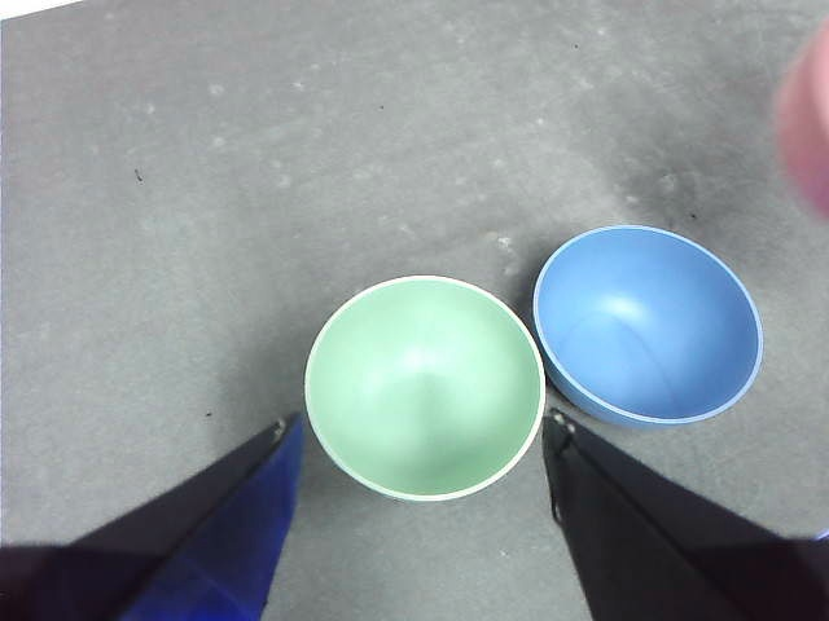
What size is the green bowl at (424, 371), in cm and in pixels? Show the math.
Physical size ≈ 15.0 cm
Edge pixels: (305, 388), (544, 388)
Size in pixels = 544 - 305 = 239 px
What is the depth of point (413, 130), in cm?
58.3
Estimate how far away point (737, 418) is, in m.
0.44
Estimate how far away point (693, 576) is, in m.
0.07
